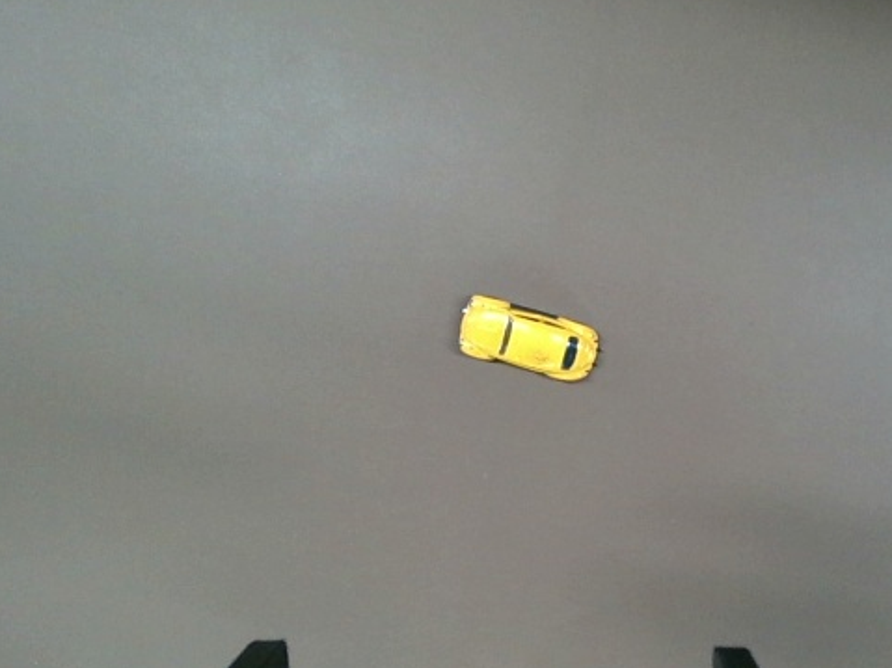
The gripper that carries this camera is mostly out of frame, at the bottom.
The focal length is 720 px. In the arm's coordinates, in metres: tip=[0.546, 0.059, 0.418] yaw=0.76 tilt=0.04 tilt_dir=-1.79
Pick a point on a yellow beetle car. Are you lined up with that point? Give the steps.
Yellow beetle car: pixel (518, 335)
Going straight down, the gripper lands at: (552, 400)
Gap right in the image ~ -0.024 m
Gap up in the image ~ 0.055 m
Image right, in the arm's axes = (cos(yaw), sin(yaw)) = (cos(0.76), sin(0.76)) = (0.725, 0.689)
Image up, in the arm's axes = (-sin(yaw), cos(yaw)) = (-0.689, 0.725)
Move = gap right * image right + gap up * image up = -0.024 * (0.725, 0.689) + 0.055 * (-0.689, 0.725) = (-0.055, 0.023) m
Goal = tip + move = (0.546, 0.059) + (-0.055, 0.023) = (0.491, 0.082) m
Length of the move = sqrt((-0.055)**2 + 0.023**2) = 0.060 m
Lined up (within 0.02 m)? 0.060 >= 0.02, so no
